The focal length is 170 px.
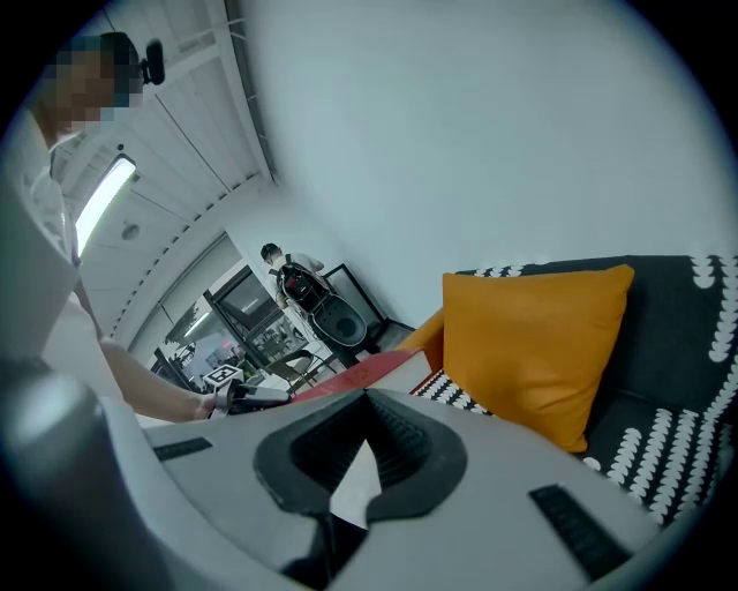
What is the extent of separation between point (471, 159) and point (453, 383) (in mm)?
686

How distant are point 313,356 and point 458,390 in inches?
63.12

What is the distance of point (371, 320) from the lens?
7.259ft

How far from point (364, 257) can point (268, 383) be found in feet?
7.050

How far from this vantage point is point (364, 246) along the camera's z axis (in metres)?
1.292

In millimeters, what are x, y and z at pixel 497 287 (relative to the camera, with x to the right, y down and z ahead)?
(281, -22, 338)

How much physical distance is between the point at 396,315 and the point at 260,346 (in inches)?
83.04

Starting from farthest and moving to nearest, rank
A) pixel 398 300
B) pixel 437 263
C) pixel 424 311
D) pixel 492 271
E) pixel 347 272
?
pixel 347 272, pixel 398 300, pixel 424 311, pixel 437 263, pixel 492 271

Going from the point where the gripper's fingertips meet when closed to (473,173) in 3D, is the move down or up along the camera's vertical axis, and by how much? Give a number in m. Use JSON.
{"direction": "up", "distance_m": 0.389}

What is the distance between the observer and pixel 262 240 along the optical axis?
205.1cm

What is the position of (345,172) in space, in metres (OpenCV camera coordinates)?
(-0.137, -0.685, 0.832)

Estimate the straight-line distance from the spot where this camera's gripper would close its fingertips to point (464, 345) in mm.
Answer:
453

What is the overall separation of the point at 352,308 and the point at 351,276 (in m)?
0.782

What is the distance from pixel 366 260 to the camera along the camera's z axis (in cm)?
145.9

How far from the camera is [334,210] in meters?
1.282

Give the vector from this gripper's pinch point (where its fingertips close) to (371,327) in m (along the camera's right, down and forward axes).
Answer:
(0.024, 0.323, 2.101)

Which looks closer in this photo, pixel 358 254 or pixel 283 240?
pixel 358 254

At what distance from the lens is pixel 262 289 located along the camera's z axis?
2.314 meters

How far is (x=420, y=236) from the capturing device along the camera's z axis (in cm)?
74.0

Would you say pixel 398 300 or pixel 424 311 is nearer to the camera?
pixel 424 311

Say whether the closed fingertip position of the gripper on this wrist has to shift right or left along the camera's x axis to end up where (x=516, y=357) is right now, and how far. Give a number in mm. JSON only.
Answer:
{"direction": "right", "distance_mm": 299}

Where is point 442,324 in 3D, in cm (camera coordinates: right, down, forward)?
(28.7, 10.9, 66.8)

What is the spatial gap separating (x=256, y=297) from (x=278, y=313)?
41.9 centimetres

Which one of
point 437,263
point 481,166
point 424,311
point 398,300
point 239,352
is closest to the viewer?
point 481,166

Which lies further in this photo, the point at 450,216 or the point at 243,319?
the point at 243,319

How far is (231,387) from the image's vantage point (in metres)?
0.255

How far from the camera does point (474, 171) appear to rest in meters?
0.368
